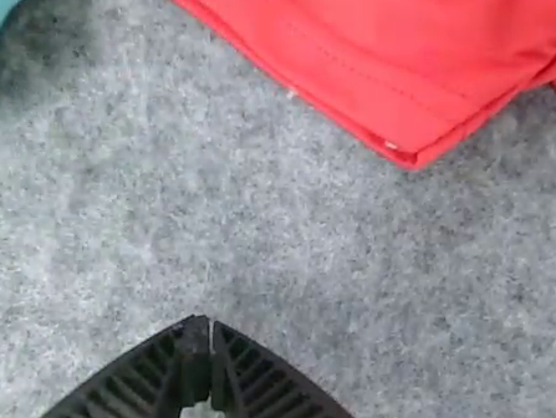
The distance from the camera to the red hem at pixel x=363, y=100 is 13.8 cm.
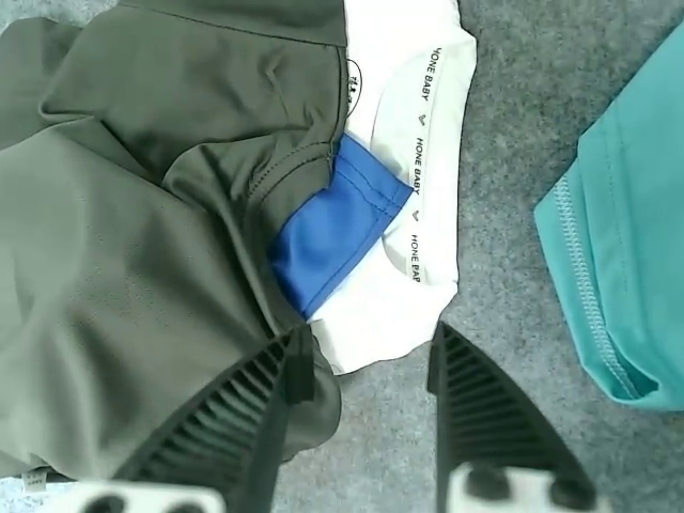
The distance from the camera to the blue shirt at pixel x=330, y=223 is 24.5 cm.
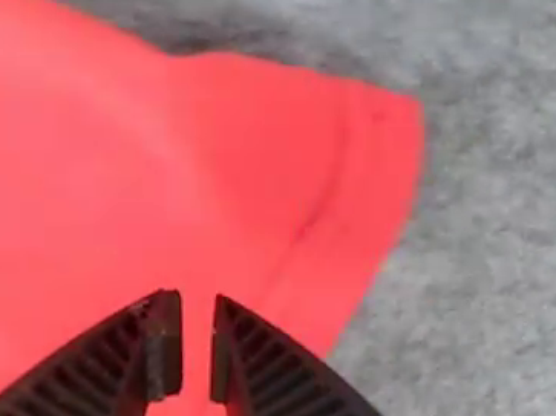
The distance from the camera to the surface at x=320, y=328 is 16.2 cm.
